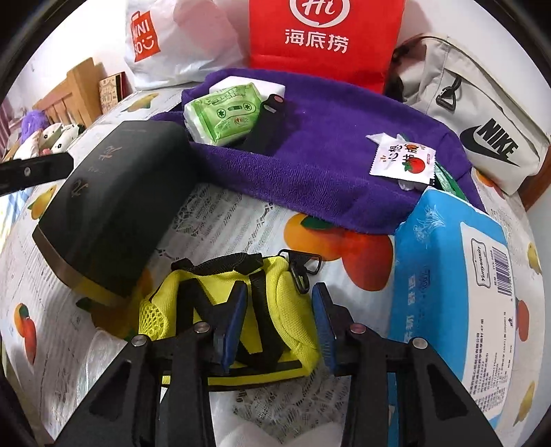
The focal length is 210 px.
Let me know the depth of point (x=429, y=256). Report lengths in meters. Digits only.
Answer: 0.091
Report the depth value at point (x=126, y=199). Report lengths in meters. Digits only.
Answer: 0.093
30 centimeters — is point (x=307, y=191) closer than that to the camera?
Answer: yes
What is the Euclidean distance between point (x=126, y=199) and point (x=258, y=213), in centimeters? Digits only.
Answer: 9.2
